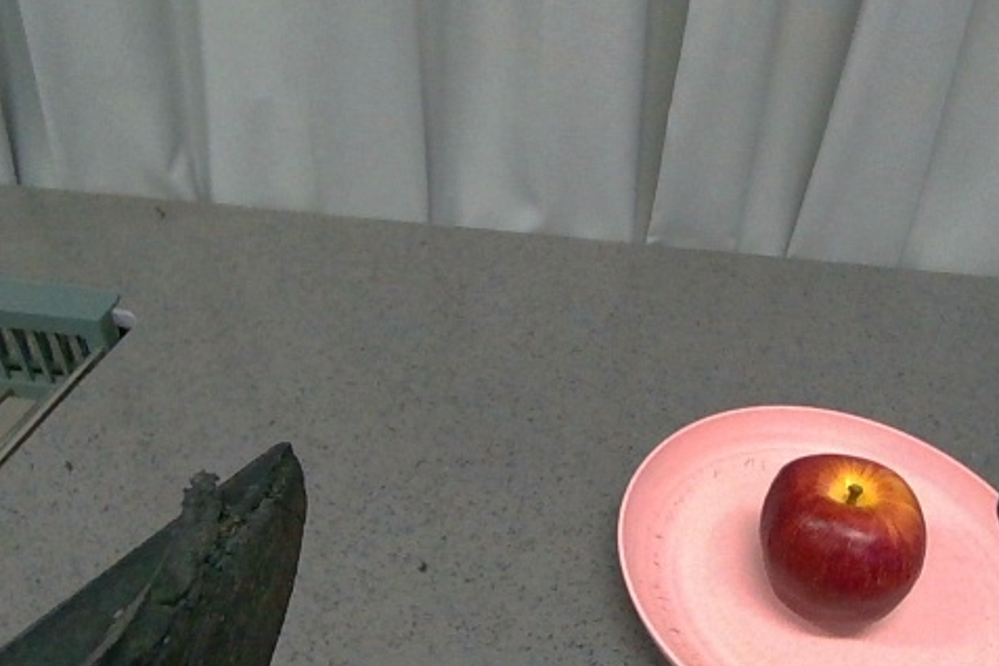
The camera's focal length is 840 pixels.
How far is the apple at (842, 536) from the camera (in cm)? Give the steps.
True span ≈ 8.3 cm
Edges: (842, 455), (842, 629)
Span in pixels = 629 − 455 = 174 px
Depth = focal length × true span / span in pixels = 840 × 8.3 / 174 = 40.1 cm
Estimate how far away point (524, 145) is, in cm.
73.5
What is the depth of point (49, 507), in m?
0.470
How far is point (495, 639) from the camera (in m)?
0.411
